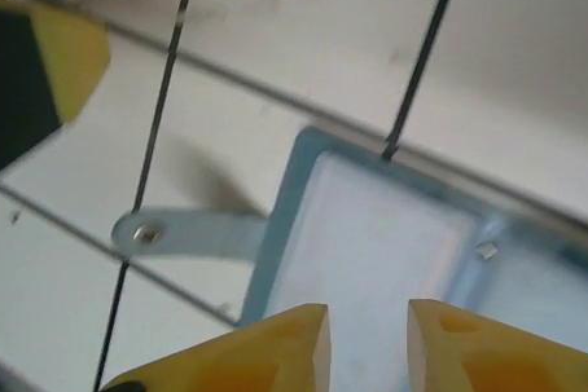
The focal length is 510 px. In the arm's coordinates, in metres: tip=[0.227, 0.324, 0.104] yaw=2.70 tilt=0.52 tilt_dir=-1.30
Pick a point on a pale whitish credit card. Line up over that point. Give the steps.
Pale whitish credit card: at (365, 247)
Where the gripper would land: (456, 221)
Error right in the picture ≈ -0.033 m
Error up in the picture ≈ -0.012 m
Picture right, in the arm's axes = (cos(yaw), sin(yaw)) = (cos(2.70), sin(2.70)) = (-0.904, 0.427)
Picture up, in the arm's axes = (-sin(yaw), cos(yaw)) = (-0.427, -0.904)
Move = error right × picture right + error up × picture up = -0.033 × (-0.904, 0.427) + (-0.012) × (-0.427, -0.904) = (0.035, -0.003) m
New position = tip + move = (0.227, 0.324) + (0.035, -0.003) = (0.262, 0.321) m
Distance to move = √(0.035² + (-0.003)²) = 0.035 m
Lined up before moving (within 0.02 m)? 0.035 ≥ 0.02, so no
